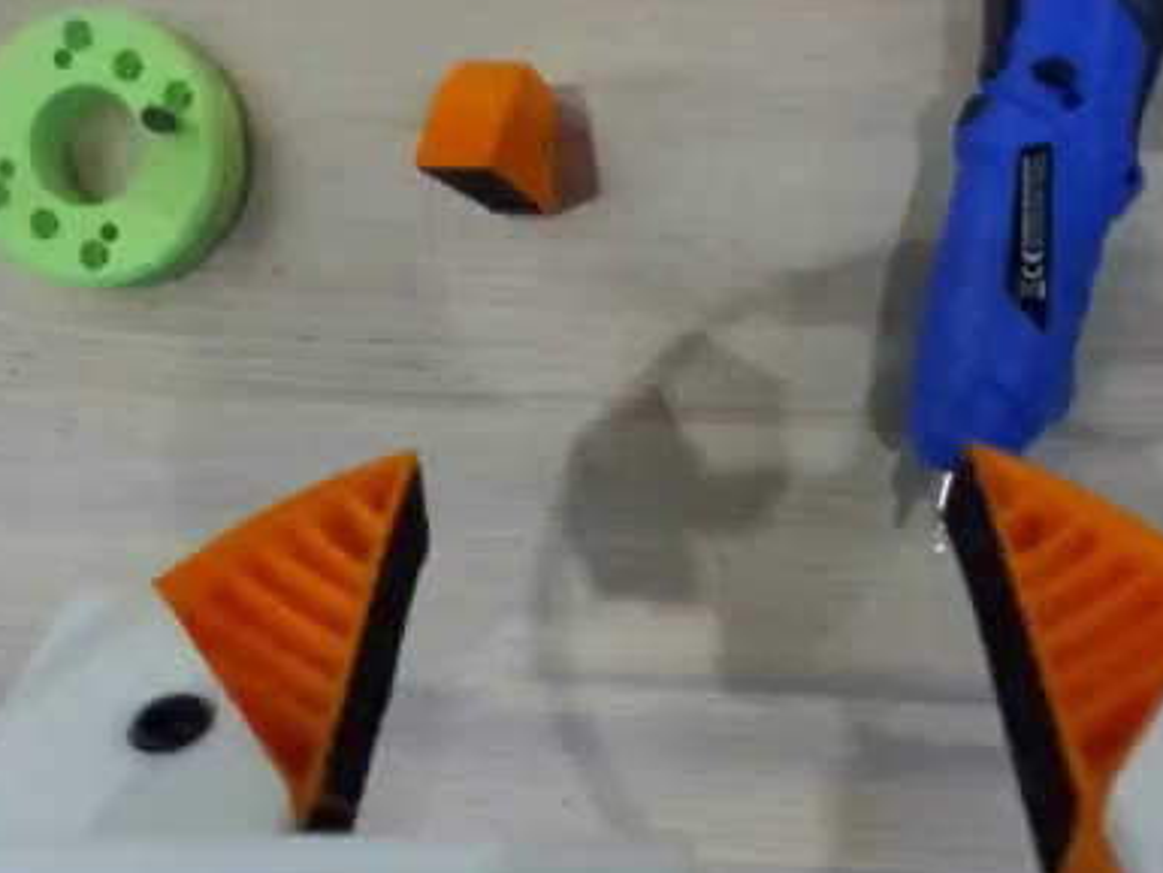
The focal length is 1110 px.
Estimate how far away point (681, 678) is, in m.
0.366
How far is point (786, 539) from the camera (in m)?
0.360
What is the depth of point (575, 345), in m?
0.362
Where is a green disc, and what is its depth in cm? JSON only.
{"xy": [92, 55], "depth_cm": 34.9}
